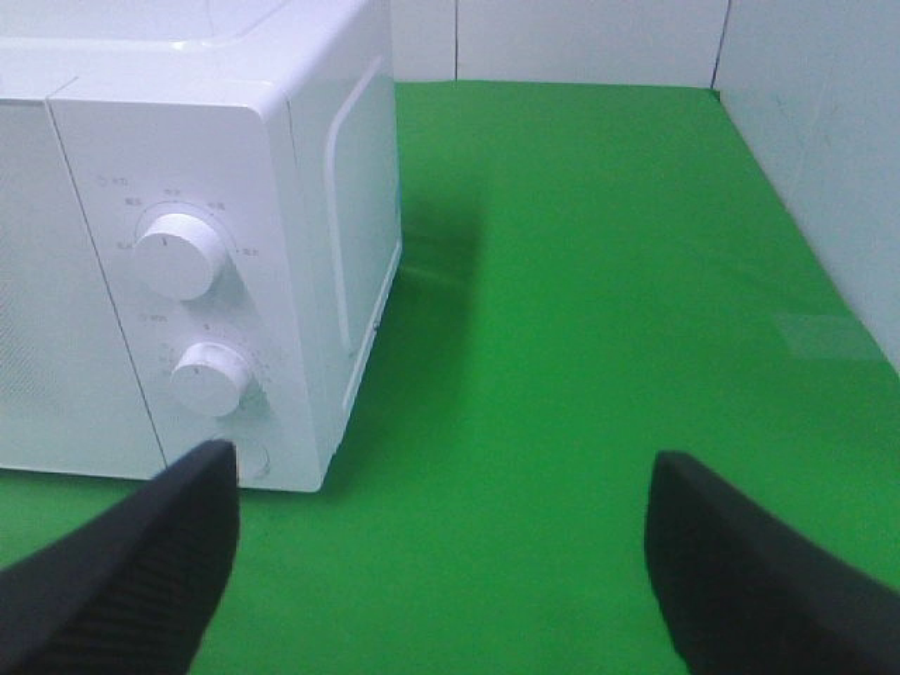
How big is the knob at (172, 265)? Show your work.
Real size: about 3.9 cm
Opposite edges: (153, 289), (206, 224)
Size in the image = sqrt((206 - 153)^2 + (289 - 224)^2) = 84 px
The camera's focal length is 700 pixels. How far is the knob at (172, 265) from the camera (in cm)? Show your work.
Distance = focal length * real size / size in the image = 700 * 3.9 / 84 = 32.5 cm
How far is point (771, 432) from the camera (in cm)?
47.6
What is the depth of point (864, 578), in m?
0.085
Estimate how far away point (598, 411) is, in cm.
48.9
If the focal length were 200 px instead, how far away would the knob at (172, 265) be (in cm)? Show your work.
Distance = focal length * real size / size in the image = 200 * 3.9 / 84 = 9.3 cm
